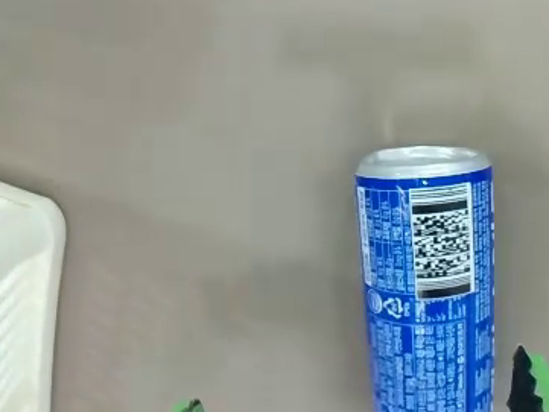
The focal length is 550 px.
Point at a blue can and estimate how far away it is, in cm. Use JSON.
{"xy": [429, 315], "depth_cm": 19.2}
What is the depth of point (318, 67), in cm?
22.3
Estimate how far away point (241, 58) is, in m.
0.225
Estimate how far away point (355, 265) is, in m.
0.243
